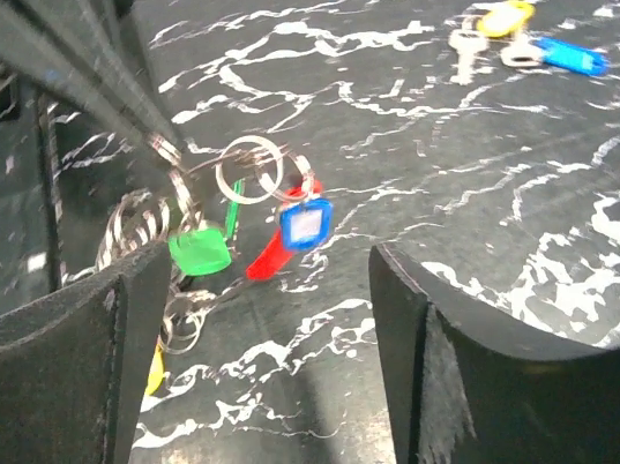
Q: In this wrist-cam shot, is the blue key @ (566, 54) on the left or the right side of the fingers?
1. left
2. right
A: 2
Q: Please estimate how far the blue key @ (566, 54) lies ahead of the gripper tips along its pointing axis.
1. 40 cm
2. 22 cm
3. 137 cm
4. 74 cm
A: 2
Q: Work out how far the yellow key @ (507, 16) is from the camera's viewpoint.
1. 53 cm
2. 75 cm
3. 38 cm
A: 3
Q: How far do I need to slide sideways to line up with the plain silver key @ (467, 39)?
1. 14 cm to the right
2. 14 cm to the left
A: 1
Q: Can you confirm the yellow key @ (507, 16) lies to the right of the end effector?
1. No
2. Yes
A: 2
Q: Distance from the jaw tips to the plain silver key @ (467, 39) along the approach axis?
1. 12 cm
2. 17 cm
3. 24 cm
A: 3
